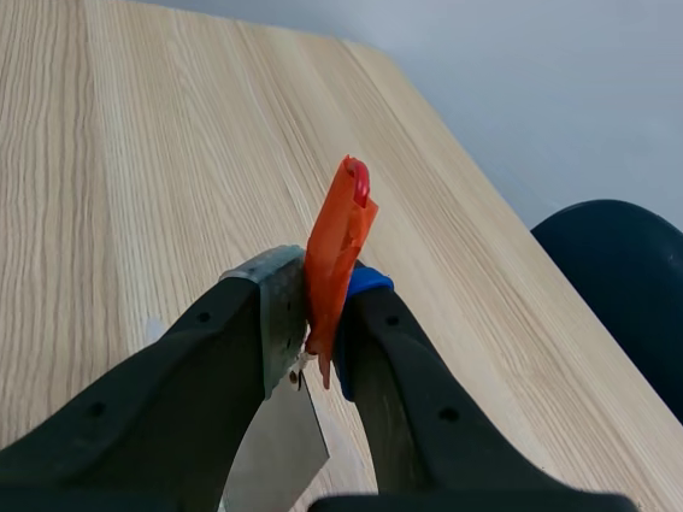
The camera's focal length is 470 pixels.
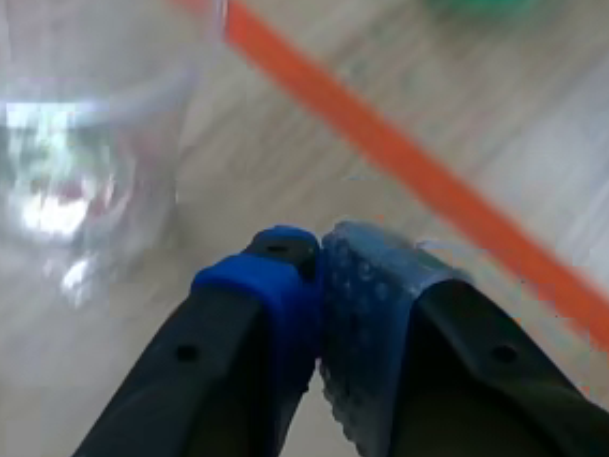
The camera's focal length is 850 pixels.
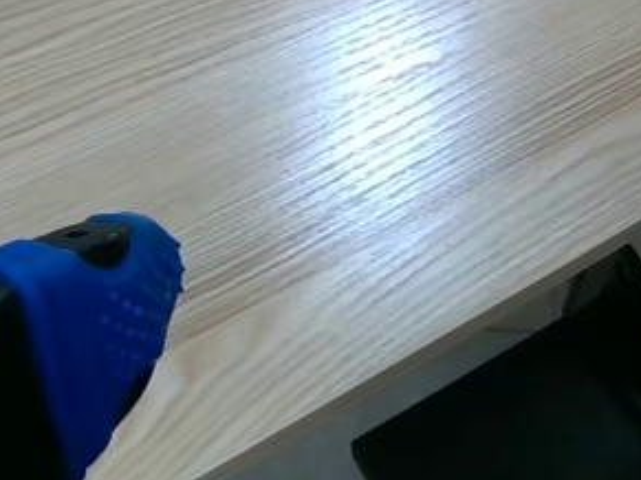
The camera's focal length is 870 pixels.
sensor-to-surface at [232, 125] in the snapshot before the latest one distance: 30.7 centimetres
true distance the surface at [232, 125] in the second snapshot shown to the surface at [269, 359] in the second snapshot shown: 20.8 centimetres
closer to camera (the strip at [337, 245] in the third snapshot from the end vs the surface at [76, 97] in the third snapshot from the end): The strip at [337, 245] in the third snapshot from the end
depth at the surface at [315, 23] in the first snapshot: 66.3 centimetres
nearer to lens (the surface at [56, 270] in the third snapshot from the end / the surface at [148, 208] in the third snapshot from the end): The surface at [56, 270] in the third snapshot from the end
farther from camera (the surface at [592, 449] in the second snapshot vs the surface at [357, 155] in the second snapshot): The surface at [357, 155] in the second snapshot
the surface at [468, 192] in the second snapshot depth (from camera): 31.4 centimetres
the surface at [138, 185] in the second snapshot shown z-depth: 25.4 centimetres
